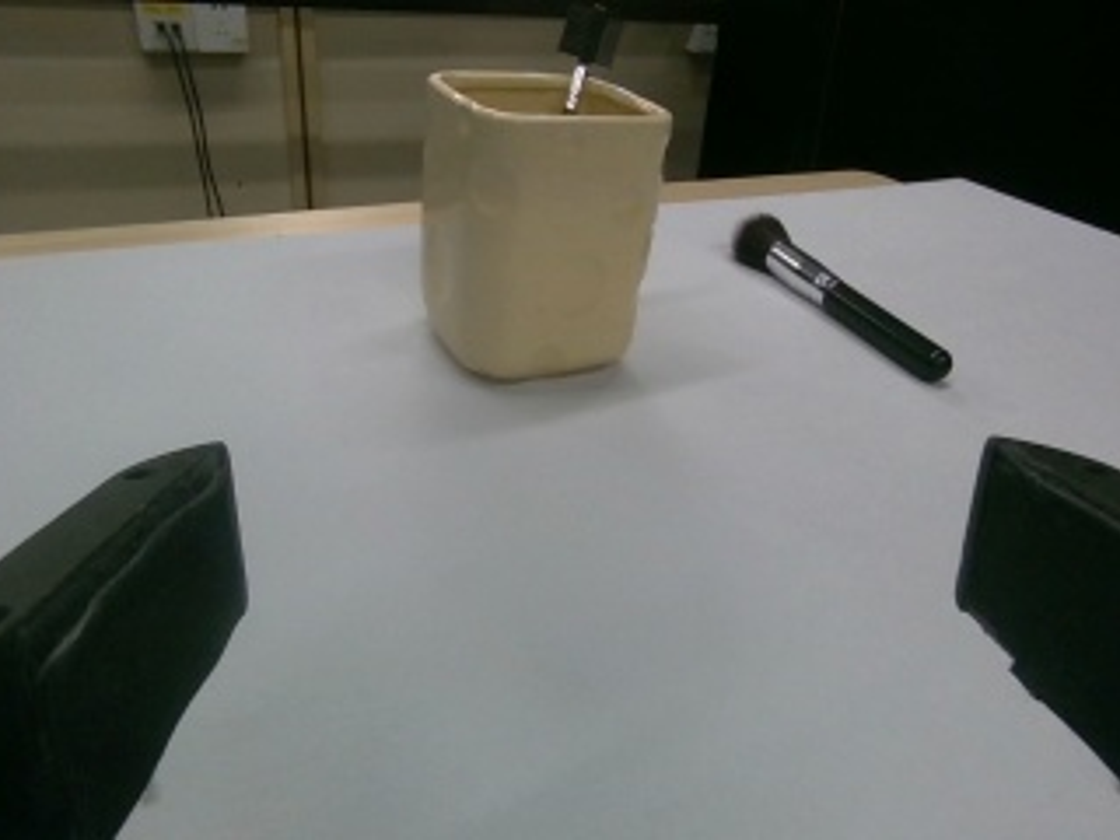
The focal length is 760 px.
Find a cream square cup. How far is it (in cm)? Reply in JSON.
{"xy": [544, 180], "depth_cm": 26.9}
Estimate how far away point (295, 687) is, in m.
0.192
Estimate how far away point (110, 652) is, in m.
0.065
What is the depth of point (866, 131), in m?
1.378
